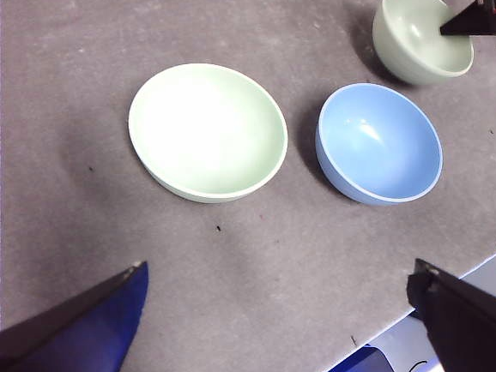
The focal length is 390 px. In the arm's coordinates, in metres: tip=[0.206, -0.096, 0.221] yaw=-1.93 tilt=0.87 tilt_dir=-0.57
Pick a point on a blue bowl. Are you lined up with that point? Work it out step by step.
Blue bowl: pixel (378, 145)
Going straight down, the gripper lands at: (216, 348)
Error right in the image ~ 0.165 m
Error up in the image ~ 0.220 m
Image right, in the arm's axes = (cos(yaw), sin(yaw)) = (cos(-1.93), sin(-1.93)) = (-0.352, -0.936)
Image up, in the arm's axes = (-sin(yaw), cos(yaw)) = (0.936, -0.352)
Move = error right * image right + error up * image up = 0.165 * (-0.352, -0.936) + 0.220 * (0.936, -0.352) = (0.148, -0.232) m
Target = tip + move = (0.206, -0.096) + (0.148, -0.232) = (0.354, -0.328) m
Length of the move = sqrt(0.148**2 + (-0.232)**2) = 0.275 m
Lined up (within 0.02 m)? 0.275 >= 0.02, so no
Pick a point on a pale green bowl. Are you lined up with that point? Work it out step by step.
Pale green bowl: pixel (208, 134)
Going straight down, the gripper lands at: (216, 348)
Error right in the image ~ -0.025 m
Error up in the image ~ 0.198 m
Image right, in the arm's axes = (cos(yaw), sin(yaw)) = (cos(-1.93), sin(-1.93)) = (-0.352, -0.936)
Image up, in the arm's axes = (-sin(yaw), cos(yaw)) = (0.936, -0.352)
Move = error right * image right + error up * image up = -0.025 * (-0.352, -0.936) + 0.198 * (0.936, -0.352) = (0.194, -0.046) m
Target = tip + move = (0.206, -0.096) + (0.194, -0.046) = (0.400, -0.142) m
Length of the move = sqrt(0.194**2 + (-0.046)**2) = 0.199 m
Lined up (within 0.02 m)? 0.199 >= 0.02, so no
